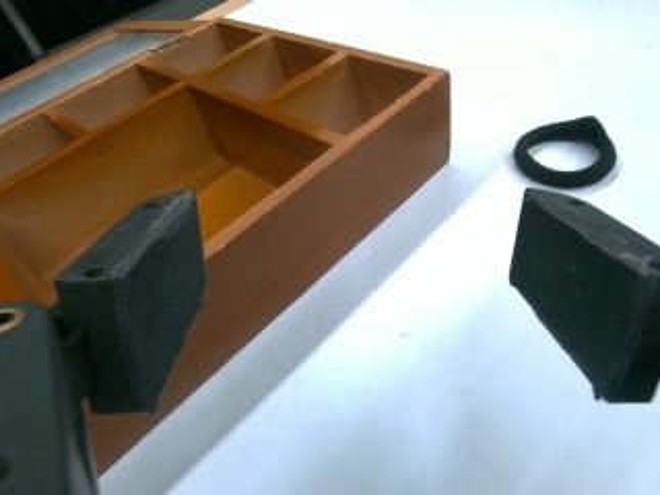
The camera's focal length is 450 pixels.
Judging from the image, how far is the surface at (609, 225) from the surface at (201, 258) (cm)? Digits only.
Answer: 8.8
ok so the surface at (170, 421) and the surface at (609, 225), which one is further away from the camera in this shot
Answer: surface at (170, 421)
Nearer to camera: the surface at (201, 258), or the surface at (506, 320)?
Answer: surface at (201, 258)
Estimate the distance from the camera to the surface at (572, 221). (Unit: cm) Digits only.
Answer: 9.0
